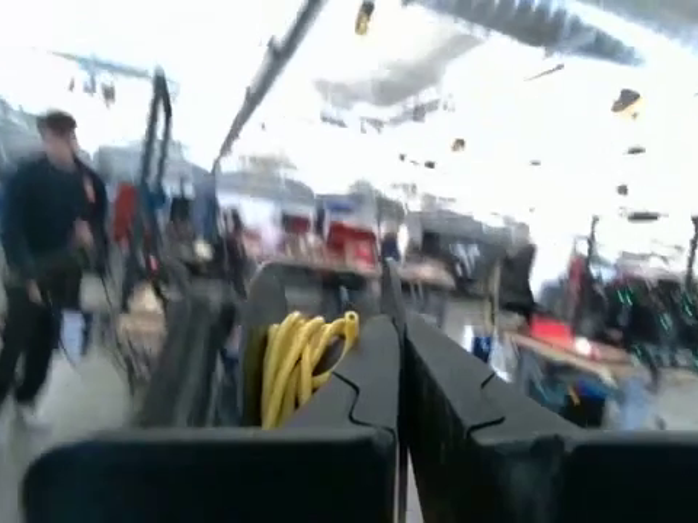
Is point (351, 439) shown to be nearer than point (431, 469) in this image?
Yes

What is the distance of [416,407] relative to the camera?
84 millimetres

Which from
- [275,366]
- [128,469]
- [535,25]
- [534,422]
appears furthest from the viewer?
[535,25]

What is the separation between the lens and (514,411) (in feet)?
0.20

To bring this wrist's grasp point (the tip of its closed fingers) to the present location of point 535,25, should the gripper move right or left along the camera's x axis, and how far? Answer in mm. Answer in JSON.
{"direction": "right", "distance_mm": 1190}

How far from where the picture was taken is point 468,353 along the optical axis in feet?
0.27

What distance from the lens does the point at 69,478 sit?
34 mm

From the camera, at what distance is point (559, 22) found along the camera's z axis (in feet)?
9.58

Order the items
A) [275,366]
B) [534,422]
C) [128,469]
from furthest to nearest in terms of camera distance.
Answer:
[275,366] → [534,422] → [128,469]

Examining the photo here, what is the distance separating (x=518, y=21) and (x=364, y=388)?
341.9 cm

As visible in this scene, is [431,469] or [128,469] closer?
[128,469]

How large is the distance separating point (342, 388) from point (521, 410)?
0.082 feet

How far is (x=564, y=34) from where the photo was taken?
118.79 inches

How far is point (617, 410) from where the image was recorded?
3212mm

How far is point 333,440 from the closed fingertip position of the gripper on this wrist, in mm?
77

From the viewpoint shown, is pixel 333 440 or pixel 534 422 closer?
pixel 333 440

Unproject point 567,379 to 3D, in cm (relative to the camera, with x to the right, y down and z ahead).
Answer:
(157.1, 85.0, 332.8)

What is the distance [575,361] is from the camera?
309.9 centimetres

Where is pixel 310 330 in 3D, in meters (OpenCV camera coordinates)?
(-0.010, 0.017, 0.117)

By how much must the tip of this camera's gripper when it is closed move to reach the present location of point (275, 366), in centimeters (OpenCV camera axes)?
(-2.9, 0.8, 0.4)

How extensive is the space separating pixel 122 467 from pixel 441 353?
0.190 ft

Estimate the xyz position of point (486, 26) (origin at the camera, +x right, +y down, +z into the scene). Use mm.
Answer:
(890, -1521, 2990)

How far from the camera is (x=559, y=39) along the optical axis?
3080mm
